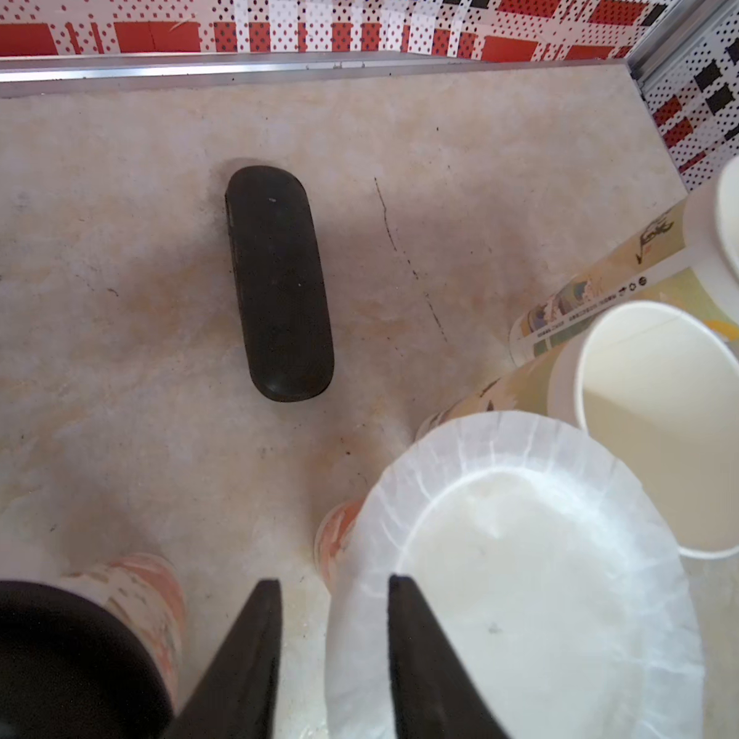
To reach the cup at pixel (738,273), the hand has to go right.
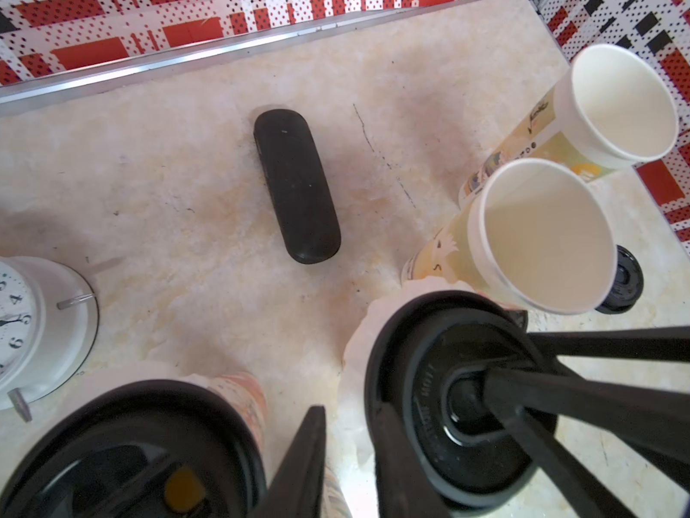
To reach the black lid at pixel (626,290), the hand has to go right.
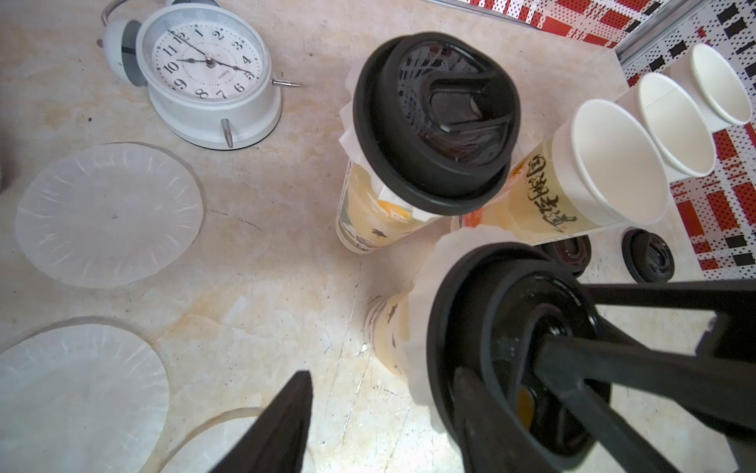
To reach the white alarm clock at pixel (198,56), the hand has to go left.
